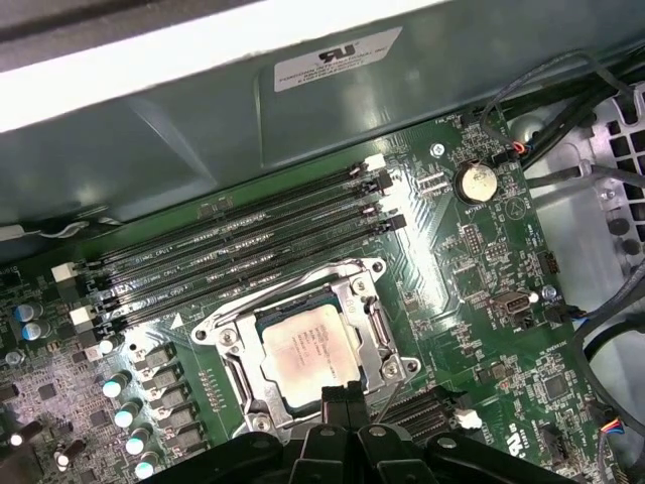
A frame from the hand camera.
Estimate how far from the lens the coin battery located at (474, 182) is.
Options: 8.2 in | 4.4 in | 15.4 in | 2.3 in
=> 8.2 in
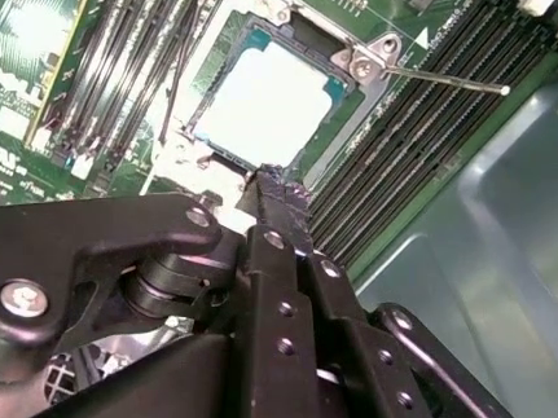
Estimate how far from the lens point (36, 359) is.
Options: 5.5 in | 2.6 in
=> 2.6 in
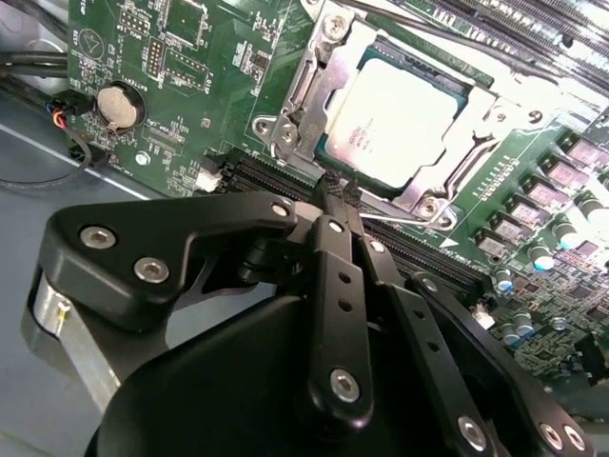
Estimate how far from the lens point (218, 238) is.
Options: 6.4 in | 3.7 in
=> 3.7 in
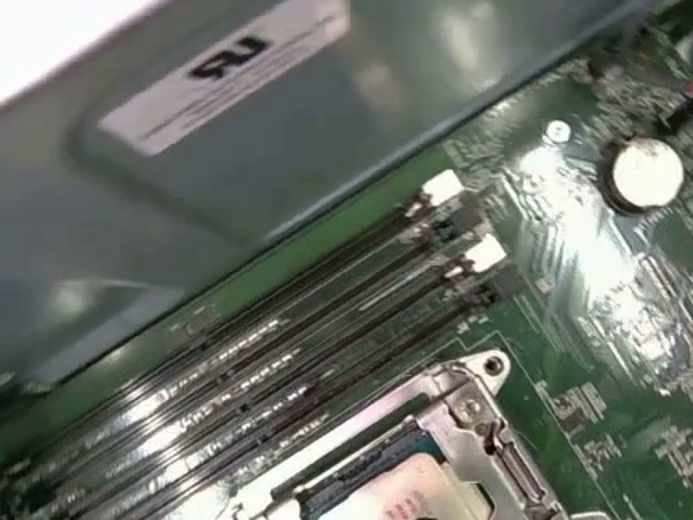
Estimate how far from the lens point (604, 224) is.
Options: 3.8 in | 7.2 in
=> 7.2 in
